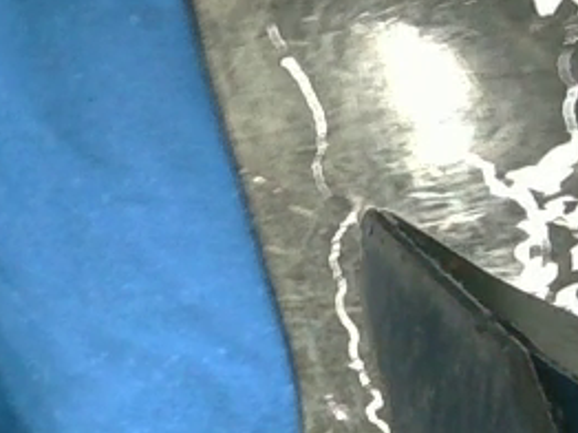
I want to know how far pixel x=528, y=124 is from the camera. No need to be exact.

Around 10 inches.

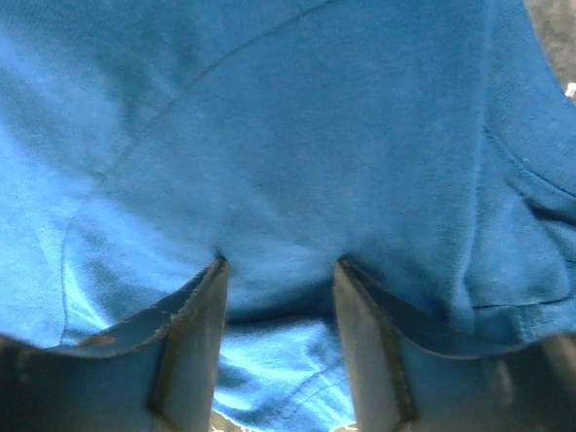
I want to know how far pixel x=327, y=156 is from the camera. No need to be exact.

Around 4 inches.

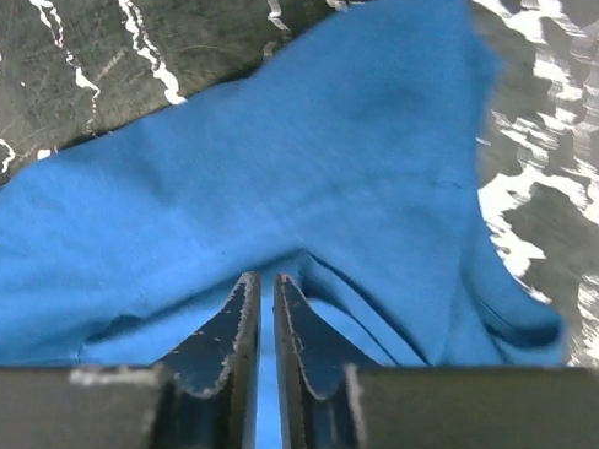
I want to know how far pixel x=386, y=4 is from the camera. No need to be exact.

Around 7 inches.

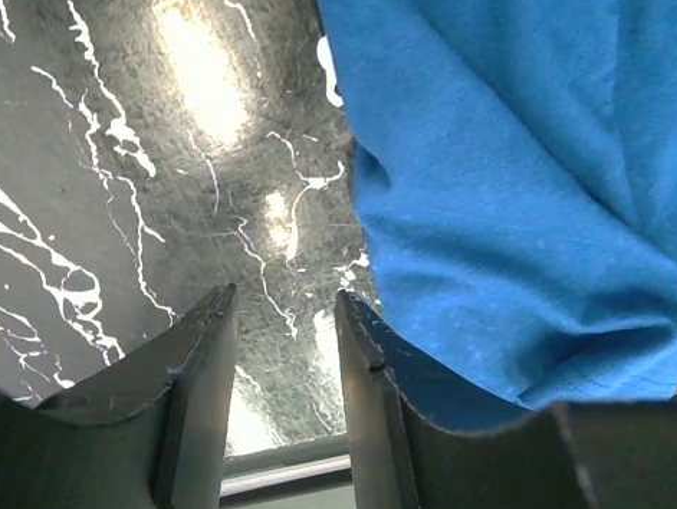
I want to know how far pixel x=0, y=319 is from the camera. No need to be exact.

Around 10 inches.

